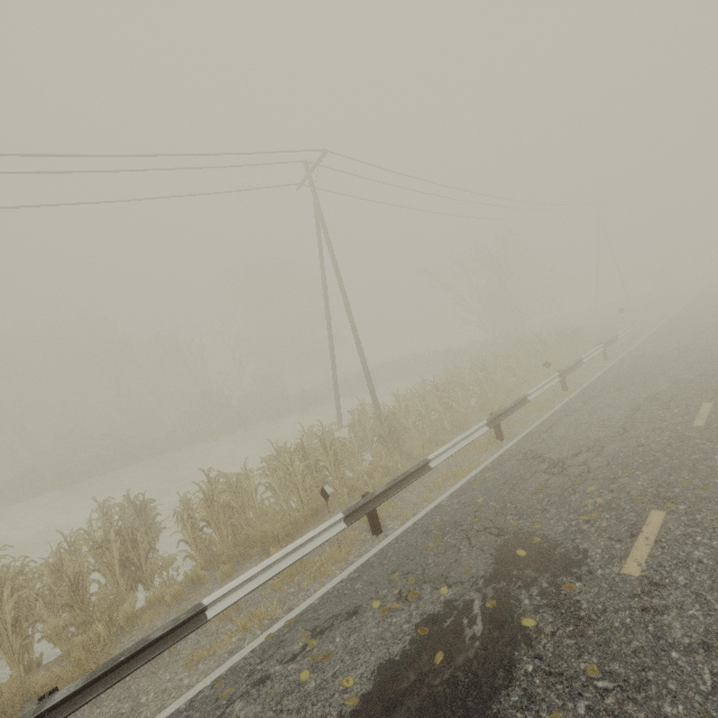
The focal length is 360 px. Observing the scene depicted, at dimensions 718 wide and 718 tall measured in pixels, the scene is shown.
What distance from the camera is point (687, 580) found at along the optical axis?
13.1ft

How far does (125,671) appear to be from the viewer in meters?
4.40

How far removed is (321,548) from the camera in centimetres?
738

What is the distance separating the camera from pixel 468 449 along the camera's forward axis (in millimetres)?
10445

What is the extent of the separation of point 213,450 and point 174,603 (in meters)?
18.5

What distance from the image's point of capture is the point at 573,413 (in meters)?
10.4

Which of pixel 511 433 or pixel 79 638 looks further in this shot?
pixel 511 433

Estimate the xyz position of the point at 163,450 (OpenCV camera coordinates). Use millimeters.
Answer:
(-15703, 7334, 28797)

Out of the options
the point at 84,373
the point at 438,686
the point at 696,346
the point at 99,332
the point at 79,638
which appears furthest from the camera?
the point at 99,332

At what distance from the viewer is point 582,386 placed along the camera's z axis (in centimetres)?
1308

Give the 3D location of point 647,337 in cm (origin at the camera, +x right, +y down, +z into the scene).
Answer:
(1497, -113, 1861)

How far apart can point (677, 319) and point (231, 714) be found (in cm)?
2740

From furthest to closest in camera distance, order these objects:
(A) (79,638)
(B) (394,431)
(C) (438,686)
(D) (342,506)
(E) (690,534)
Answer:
(B) (394,431) → (D) (342,506) → (A) (79,638) → (E) (690,534) → (C) (438,686)

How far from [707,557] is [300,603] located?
18.2 ft

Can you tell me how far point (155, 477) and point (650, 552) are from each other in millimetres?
23096

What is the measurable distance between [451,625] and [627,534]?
2.78m

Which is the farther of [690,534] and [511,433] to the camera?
[511,433]

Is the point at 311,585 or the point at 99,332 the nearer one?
the point at 311,585

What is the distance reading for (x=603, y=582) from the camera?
427 cm

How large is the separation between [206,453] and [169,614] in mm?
18403

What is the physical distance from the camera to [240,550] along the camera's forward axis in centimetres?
795
